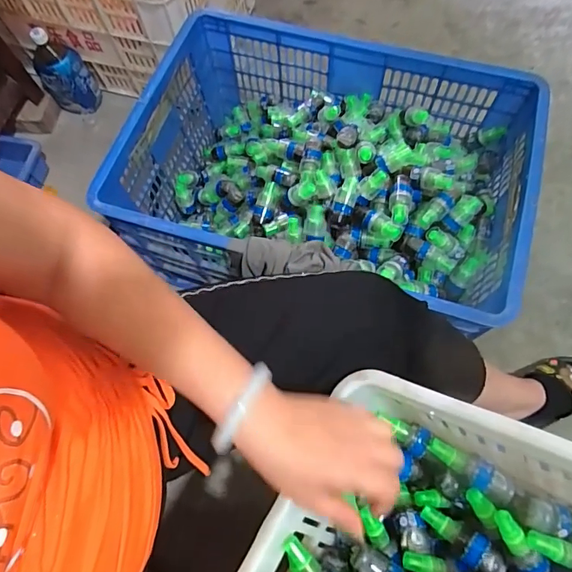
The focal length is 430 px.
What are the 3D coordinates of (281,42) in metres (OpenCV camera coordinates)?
(-0.007, -0.428, 0.736)

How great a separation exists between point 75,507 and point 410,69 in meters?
0.739

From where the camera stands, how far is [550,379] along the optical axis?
74.9 cm

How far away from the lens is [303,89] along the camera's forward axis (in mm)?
829

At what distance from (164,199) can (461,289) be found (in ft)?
1.829

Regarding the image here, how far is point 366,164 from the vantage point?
65.9cm

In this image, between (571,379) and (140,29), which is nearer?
(571,379)

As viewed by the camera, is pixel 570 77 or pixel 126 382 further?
pixel 570 77

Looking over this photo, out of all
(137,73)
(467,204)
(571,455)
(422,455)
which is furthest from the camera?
(137,73)

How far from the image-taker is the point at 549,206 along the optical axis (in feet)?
2.949

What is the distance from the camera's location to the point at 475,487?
410mm

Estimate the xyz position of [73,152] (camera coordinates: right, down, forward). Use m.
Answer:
(-0.534, -0.337, 1.068)

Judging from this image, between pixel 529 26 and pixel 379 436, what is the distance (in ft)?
3.966

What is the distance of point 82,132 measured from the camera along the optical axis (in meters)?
1.050

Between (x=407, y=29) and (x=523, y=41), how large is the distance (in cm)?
29.4

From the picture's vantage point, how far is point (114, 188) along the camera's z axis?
662 mm

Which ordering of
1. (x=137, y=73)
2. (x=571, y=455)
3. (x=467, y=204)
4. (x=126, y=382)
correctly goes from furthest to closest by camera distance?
(x=137, y=73) → (x=467, y=204) → (x=126, y=382) → (x=571, y=455)

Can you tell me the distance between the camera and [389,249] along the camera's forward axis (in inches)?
25.82

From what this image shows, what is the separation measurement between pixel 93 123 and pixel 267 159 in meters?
0.566

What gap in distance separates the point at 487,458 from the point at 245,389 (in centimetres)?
25.0

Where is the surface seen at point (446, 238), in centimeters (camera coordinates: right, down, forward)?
(23.7, -7.1, 63.4)

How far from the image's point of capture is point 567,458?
314mm
